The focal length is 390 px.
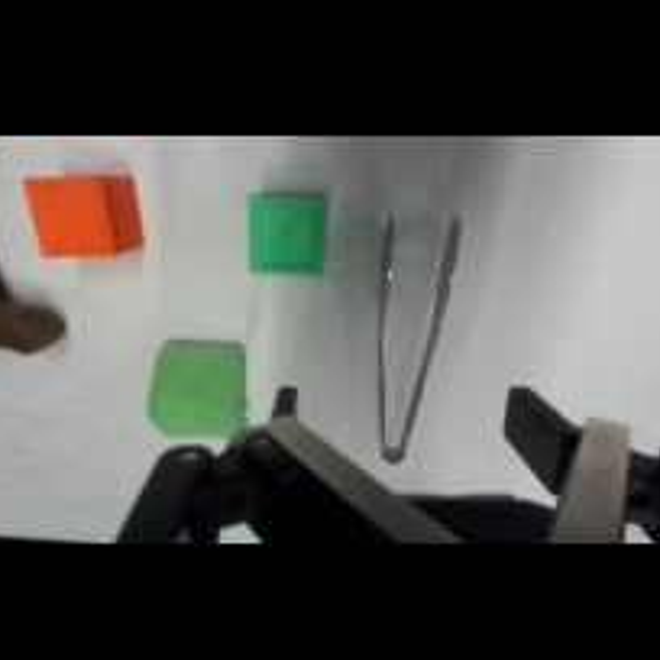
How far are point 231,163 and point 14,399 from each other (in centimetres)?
31.5

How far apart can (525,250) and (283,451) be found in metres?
0.310

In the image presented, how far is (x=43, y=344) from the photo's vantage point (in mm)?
328

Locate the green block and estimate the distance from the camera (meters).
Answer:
(289,234), 0.284 meters

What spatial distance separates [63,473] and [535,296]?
19.73 inches

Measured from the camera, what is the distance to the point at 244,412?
360 millimetres

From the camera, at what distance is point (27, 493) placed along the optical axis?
16.29 inches

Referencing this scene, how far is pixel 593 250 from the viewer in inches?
13.16

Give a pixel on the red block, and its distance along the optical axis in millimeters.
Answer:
(82, 215), 280 millimeters

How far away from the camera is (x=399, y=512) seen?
74 millimetres

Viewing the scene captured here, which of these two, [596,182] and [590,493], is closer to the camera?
[590,493]

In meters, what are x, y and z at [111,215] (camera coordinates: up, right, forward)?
(0.084, -0.160, 0.287)

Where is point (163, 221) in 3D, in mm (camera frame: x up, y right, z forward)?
(91, -139, 329)

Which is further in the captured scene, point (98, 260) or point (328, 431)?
point (328, 431)

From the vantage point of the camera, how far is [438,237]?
332mm

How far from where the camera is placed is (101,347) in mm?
363

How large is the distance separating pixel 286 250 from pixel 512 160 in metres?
0.193

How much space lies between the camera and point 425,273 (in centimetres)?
34.0

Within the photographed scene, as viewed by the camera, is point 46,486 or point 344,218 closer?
point 344,218
